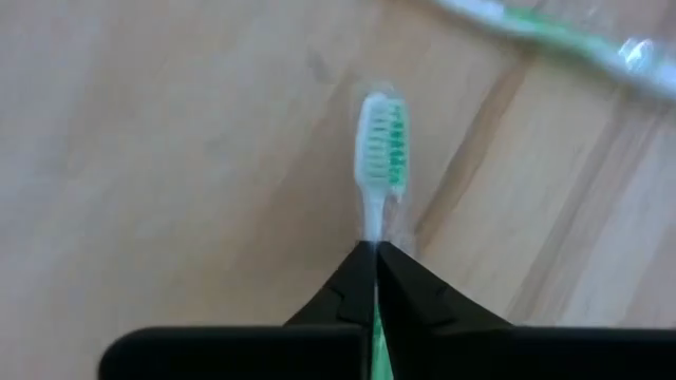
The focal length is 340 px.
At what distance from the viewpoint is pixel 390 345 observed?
0.086m

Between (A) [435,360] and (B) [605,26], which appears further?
(B) [605,26]

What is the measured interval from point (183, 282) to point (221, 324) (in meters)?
0.018

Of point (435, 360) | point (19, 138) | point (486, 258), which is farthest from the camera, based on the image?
point (486, 258)

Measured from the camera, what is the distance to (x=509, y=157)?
121mm

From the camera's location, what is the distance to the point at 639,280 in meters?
0.132

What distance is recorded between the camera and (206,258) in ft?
0.346

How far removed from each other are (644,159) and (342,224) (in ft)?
0.396

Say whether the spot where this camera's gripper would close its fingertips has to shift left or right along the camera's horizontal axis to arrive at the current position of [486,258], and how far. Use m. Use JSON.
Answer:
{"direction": "right", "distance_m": 0.042}

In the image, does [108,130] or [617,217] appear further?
[617,217]

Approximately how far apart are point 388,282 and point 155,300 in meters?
0.071

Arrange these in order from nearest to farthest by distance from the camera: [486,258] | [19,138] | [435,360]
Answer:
[435,360]
[19,138]
[486,258]

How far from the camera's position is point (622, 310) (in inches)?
5.17

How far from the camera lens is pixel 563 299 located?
127 mm

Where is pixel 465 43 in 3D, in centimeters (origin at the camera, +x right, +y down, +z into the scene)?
(4.3, -5.2, 11.7)

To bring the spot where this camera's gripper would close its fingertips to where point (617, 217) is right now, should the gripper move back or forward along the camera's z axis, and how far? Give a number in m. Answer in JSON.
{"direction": "forward", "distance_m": 0.020}

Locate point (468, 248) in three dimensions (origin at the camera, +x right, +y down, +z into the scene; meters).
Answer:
(0.045, 0.019, 0.120)

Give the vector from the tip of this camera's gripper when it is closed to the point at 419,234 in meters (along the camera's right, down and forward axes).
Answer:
(0.017, -0.005, 0.007)

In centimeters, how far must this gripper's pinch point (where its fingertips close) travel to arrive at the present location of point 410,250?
1.5

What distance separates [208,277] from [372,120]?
0.071 meters

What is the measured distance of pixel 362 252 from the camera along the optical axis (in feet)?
0.313

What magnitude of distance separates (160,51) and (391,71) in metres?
0.072

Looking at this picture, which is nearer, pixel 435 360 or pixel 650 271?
pixel 435 360

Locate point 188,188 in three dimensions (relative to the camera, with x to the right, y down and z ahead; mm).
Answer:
(-46, -1, 104)

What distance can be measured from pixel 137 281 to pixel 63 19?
0.079 m

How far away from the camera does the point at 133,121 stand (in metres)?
0.101

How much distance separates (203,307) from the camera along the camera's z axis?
0.106 metres
